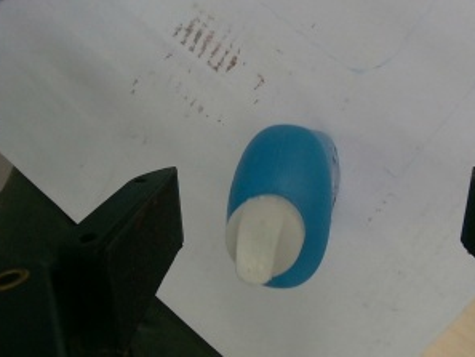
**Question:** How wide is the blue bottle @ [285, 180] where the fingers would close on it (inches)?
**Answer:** Something like 2.0 in.

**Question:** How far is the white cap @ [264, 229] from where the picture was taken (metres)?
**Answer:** Close to 0.143 m.

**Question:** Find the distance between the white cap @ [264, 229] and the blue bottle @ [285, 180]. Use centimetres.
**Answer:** Estimated: 2.7 cm.

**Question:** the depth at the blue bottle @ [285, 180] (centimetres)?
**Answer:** It's 15.9 cm away.

